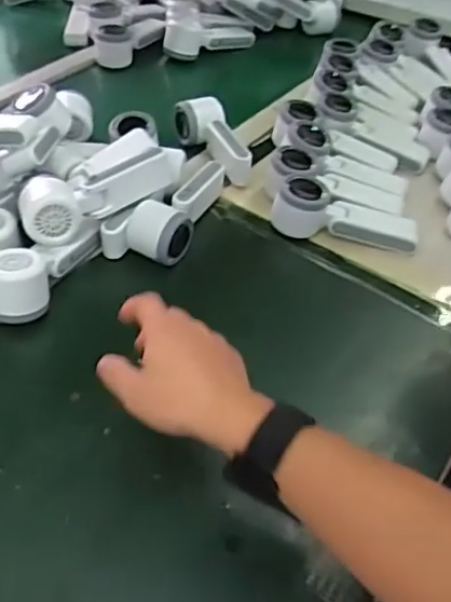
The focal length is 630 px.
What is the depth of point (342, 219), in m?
0.69
